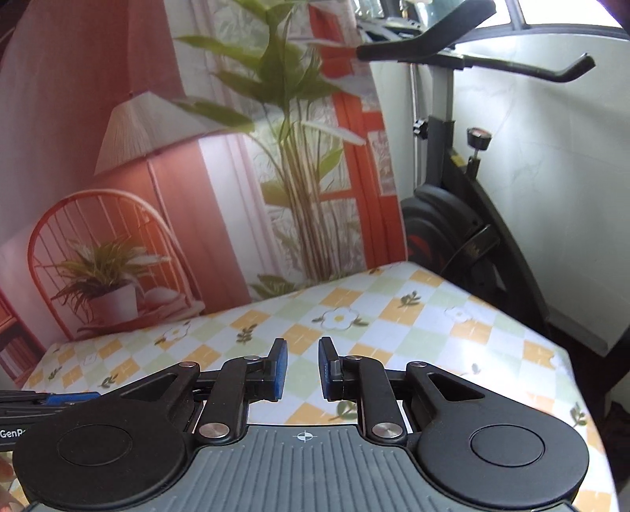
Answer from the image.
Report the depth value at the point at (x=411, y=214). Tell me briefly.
Roughly 0.757m.
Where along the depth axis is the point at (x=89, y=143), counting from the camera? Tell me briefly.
Maybe 0.430m.
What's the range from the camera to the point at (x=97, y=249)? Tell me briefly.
Around 0.540m.
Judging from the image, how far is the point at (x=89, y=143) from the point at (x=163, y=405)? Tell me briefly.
Approximately 0.611m.
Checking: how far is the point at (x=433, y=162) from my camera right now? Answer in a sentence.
Its depth is about 0.618m.
